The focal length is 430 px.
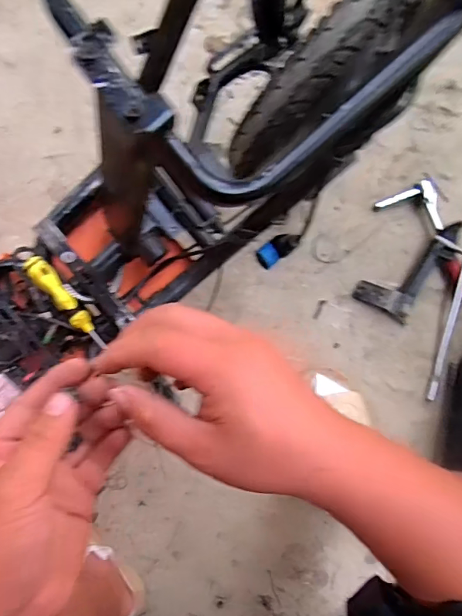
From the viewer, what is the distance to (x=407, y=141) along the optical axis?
1.058 metres

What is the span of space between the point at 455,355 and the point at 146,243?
2.126ft

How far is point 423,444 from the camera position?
85.2 cm

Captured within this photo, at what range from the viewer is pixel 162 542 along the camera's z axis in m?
0.736

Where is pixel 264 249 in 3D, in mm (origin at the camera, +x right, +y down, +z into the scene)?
(41, -69, 595)

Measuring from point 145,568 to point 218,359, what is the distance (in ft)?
2.258

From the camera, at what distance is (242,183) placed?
1.096 feet

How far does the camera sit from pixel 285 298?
908 mm

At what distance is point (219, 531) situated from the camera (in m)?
0.753

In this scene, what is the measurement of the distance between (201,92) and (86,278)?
0.319m

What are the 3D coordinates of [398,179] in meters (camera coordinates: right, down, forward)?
(0.337, -0.246, 0.992)

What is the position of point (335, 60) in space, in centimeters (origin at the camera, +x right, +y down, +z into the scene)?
(12.3, -29.0, 61.3)

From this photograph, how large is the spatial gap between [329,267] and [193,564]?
64.6 centimetres

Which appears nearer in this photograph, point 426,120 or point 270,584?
point 270,584

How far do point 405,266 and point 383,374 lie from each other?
0.226 meters

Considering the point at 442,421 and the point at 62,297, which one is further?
the point at 442,421

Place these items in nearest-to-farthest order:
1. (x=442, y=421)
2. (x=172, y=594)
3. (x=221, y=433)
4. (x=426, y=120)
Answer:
(x=221, y=433), (x=172, y=594), (x=442, y=421), (x=426, y=120)

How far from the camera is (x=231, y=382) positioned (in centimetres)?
21.0

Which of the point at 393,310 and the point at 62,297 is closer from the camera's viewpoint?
the point at 62,297

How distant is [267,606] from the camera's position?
725 mm

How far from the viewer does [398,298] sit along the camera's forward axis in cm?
90.2

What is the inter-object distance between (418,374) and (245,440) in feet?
2.499

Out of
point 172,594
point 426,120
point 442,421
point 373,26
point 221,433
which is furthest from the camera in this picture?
point 426,120
